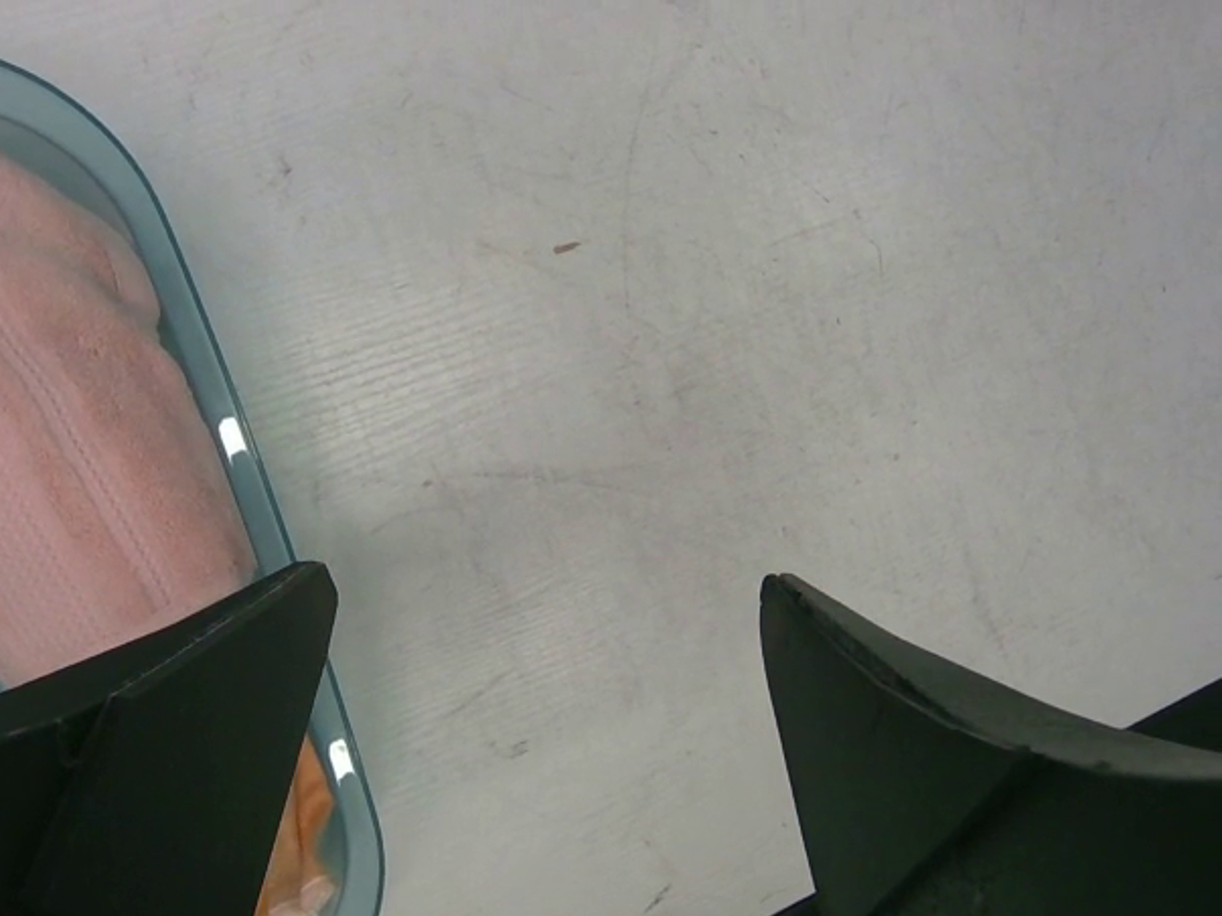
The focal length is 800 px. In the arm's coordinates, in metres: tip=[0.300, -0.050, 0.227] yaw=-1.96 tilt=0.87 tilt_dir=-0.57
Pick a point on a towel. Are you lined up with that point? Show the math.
Towel: pixel (84, 527)
Going straight down, the gripper lands at: (469, 515)
Gap right in the picture ≈ -0.129 m
Gap up in the picture ≈ 0.002 m
Picture right, in the arm's axes = (cos(yaw), sin(yaw)) = (cos(-1.96), sin(-1.96)) = (-0.379, -0.925)
Picture up, in the arm's axes = (-sin(yaw), cos(yaw)) = (0.925, -0.379)
Move = gap right · picture right + gap up · picture up = -0.129 · (-0.379, -0.925) + 0.002 · (0.925, -0.379) = (0.051, 0.119) m
Target = tip + move = (0.300, -0.050) + (0.051, 0.119) = (0.351, 0.069) m
Length of the move = √(0.051² + 0.119²) = 0.129 m
Lined up (within 0.02 m)? 0.129 ≥ 0.02, so no
